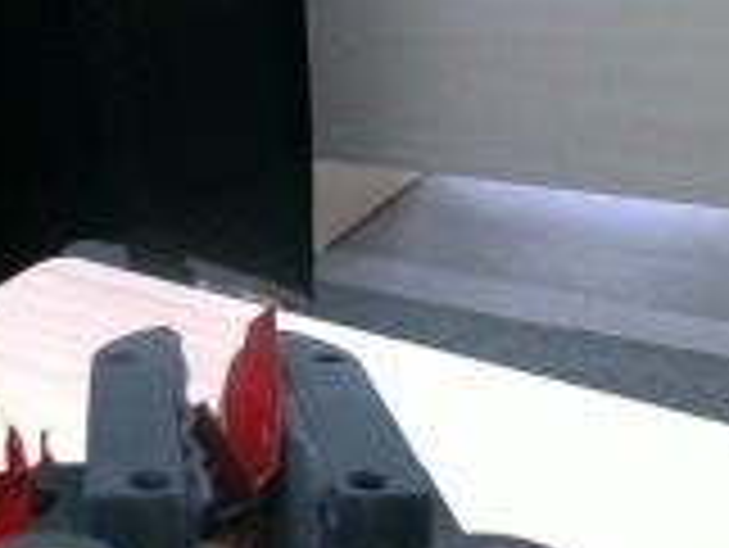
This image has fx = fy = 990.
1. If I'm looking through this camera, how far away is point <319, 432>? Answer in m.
About 0.09 metres from the camera.
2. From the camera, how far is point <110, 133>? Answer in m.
Roughly 1.64 metres.
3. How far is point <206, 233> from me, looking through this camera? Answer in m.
That's 1.68 metres.
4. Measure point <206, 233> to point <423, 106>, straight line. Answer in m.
It's about 0.44 metres.
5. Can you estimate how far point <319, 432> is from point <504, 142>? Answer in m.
My estimate is 1.71 metres.
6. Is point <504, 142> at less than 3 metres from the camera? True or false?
True.
